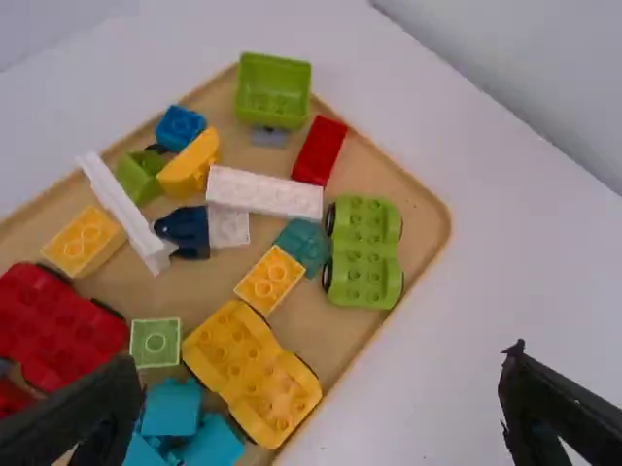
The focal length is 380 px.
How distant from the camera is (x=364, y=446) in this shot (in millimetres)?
279

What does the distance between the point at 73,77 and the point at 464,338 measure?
16.86 inches

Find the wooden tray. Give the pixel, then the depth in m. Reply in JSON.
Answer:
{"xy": [428, 225], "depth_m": 0.353}

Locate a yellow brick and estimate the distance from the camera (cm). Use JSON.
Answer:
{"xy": [269, 280], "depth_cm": 28.9}

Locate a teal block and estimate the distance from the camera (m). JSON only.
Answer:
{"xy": [302, 245], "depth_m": 0.312}

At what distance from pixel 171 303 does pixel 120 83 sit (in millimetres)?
223

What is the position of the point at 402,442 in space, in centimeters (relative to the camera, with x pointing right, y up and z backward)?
(6.3, -15.5, -28.4)

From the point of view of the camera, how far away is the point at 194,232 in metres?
0.282

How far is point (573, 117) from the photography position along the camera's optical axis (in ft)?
1.349

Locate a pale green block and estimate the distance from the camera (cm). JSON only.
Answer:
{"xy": [155, 342], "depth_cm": 25.9}

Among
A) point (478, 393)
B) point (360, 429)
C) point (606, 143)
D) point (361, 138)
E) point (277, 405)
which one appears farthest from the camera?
point (606, 143)

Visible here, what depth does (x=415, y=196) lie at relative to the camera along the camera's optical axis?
0.361 metres

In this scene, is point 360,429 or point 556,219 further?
point 556,219

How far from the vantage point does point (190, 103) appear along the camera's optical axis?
357 mm

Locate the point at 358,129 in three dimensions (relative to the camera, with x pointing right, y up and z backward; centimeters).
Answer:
(3.8, 10.4, -36.9)

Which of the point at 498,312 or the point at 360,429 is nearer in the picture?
the point at 360,429

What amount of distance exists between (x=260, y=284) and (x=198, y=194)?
4.03 inches

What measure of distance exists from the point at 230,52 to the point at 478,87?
28.2 centimetres

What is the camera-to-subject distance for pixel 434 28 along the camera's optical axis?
0.449 m

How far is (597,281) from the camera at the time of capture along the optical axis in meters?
0.364

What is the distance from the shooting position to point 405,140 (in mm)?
389
